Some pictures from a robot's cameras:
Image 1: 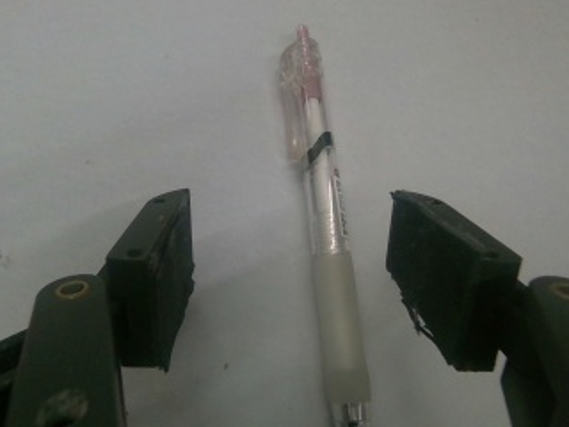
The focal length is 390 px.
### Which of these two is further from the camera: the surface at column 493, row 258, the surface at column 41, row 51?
The surface at column 41, row 51.

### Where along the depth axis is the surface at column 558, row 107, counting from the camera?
Roughly 174 millimetres.

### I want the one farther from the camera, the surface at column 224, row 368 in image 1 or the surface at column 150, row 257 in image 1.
The surface at column 224, row 368 in image 1.

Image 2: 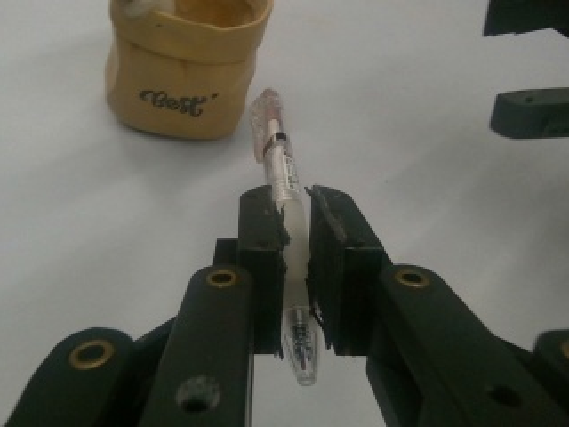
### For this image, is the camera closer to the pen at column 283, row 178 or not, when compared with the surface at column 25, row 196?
Yes.

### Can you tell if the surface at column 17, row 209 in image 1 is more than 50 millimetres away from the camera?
Yes.

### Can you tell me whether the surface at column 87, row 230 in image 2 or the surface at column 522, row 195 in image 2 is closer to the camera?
The surface at column 87, row 230 in image 2.

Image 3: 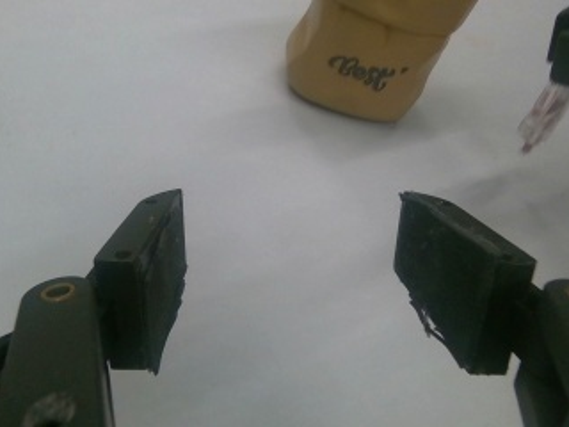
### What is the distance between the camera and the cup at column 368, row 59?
Roughly 197 millimetres.

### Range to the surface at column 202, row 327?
Roughly 136 millimetres.

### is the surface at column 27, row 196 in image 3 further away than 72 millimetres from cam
Yes.

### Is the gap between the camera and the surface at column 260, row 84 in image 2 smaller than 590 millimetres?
Yes.

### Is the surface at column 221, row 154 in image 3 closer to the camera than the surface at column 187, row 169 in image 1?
No.

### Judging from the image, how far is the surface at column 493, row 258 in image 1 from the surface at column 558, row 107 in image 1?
Roughly 142 millimetres.

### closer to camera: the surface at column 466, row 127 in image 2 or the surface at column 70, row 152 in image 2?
The surface at column 70, row 152 in image 2.

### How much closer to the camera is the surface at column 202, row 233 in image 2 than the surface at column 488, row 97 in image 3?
91 millimetres.

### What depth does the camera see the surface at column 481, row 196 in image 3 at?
Roughly 215 millimetres.

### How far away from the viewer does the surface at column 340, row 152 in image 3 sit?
Roughly 212 millimetres.

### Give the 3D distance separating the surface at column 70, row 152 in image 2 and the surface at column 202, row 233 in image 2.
Roughly 86 millimetres.

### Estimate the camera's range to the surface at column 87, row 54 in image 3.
Roughly 215 millimetres.

